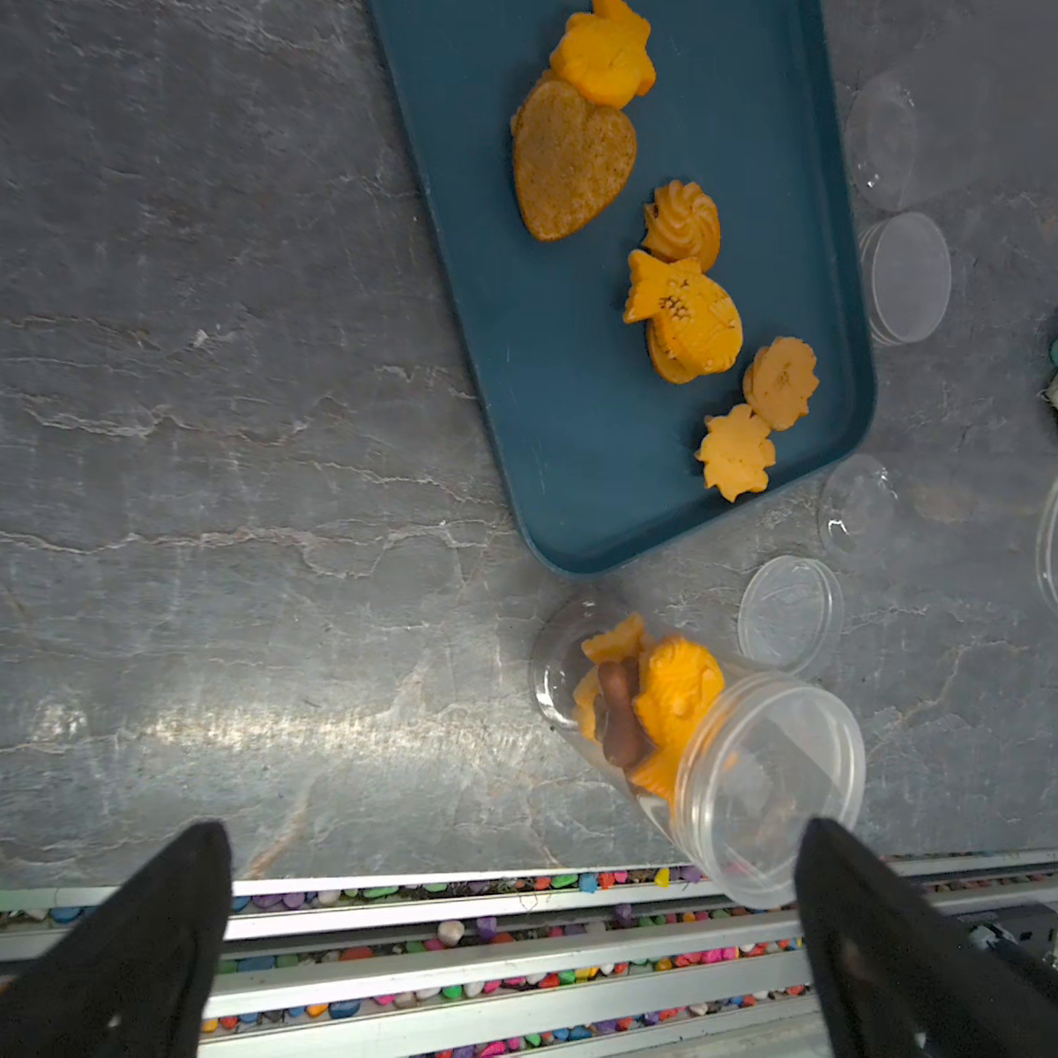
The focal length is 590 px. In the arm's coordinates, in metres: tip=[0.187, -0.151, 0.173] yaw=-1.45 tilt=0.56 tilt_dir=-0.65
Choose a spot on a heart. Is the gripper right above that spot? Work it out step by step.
Heart: pixel (576, 141)
Spot straight below the gripper: (340, 625)
Error right in the image ~ 0.087 m
Error up in the image ~ 0.176 m
Image right, in the arm's axes = (cos(yaw), sin(yaw)) = (cos(-1.45), sin(-1.45)) = (0.121, -0.993)
Image up, in the arm's axes = (-sin(yaw), cos(yaw)) = (0.993, 0.121)
Move = error right * image right + error up * image up = 0.087 * (0.121, -0.993) + 0.176 * (0.993, 0.121) = (0.185, -0.065) m
Target = tip + move = (0.187, -0.151) + (0.185, -0.065) = (0.372, -0.216) m
Length of the move = sqrt(0.185**2 + (-0.065)**2) = 0.196 m
Lined up (within 0.02 m)? 0.196 >= 0.02, so no
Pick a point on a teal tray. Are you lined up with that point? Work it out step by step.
Teal tray: pixel (593, 428)
Spot straight below the gripper: (340, 625)
Error right in the image ~ 0.113 m
Error up in the image ~ 0.076 m
Image right, in the arm's axes = (cos(yaw), sin(yaw)) = (cos(-1.45), sin(-1.45)) = (0.121, -0.993)
Image up, in the arm's axes = (-sin(yaw), cos(yaw)) = (0.993, 0.121)
Move = error right * image right + error up * image up = 0.113 * (0.121, -0.993) + 0.076 * (0.993, 0.121) = (0.089, -0.103) m
Target = tip + move = (0.187, -0.151) + (0.089, -0.103) = (0.276, -0.254) m
Length of the move = sqrt(0.089**2 + (-0.103)**2) = 0.136 m
Lined up (within 0.02 m)? 0.136 >= 0.02, so no
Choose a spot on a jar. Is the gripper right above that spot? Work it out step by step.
Jar: pixel (747, 765)
Spot straight below the gripper: (340, 625)
Error right in the image ~ 0.096 m
Error up in the image ~ -0.022 m
Image right, in the arm's axes = (cos(yaw), sin(yaw)) = (cos(-1.45), sin(-1.45)) = (0.121, -0.993)
Image up, in the arm's axes = (-sin(yaw), cos(yaw)) = (0.993, 0.121)
Move = error right * image right + error up * image up = 0.096 * (0.121, -0.993) + (-0.022) * (0.993, 0.121) = (-0.010, -0.098) m
Target = tip + move = (0.187, -0.151) + (-0.010, -0.098) = (0.177, -0.249) m
Length of the move = sqrt((-0.010)**2 + (-0.098)**2) = 0.099 m
Lined up (within 0.02 m)? 0.099 >= 0.02, so no
